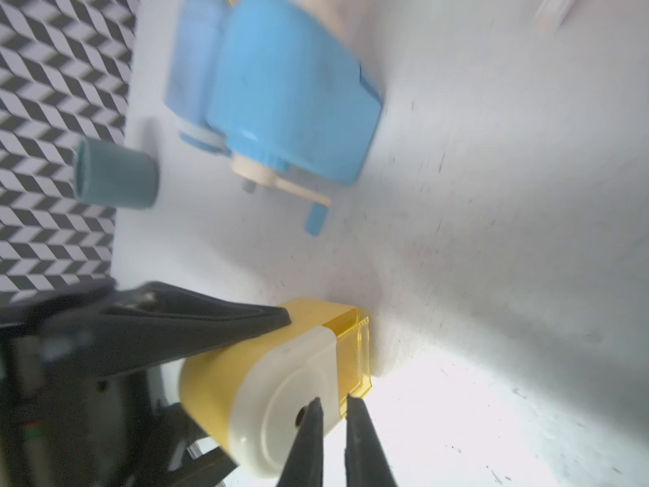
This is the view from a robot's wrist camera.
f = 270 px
**Question:** How far is point (382, 352) away from point (29, 54) in centimetres? No need to be exact.
**Answer:** 59 cm

**Question:** For this photo, is point (29, 54) or point (364, 147) closer to the camera?
**Answer:** point (364, 147)

**Question:** How far is point (57, 163) from where the picture was taken in centimetres? No need to be exact.
**Answer:** 43 cm

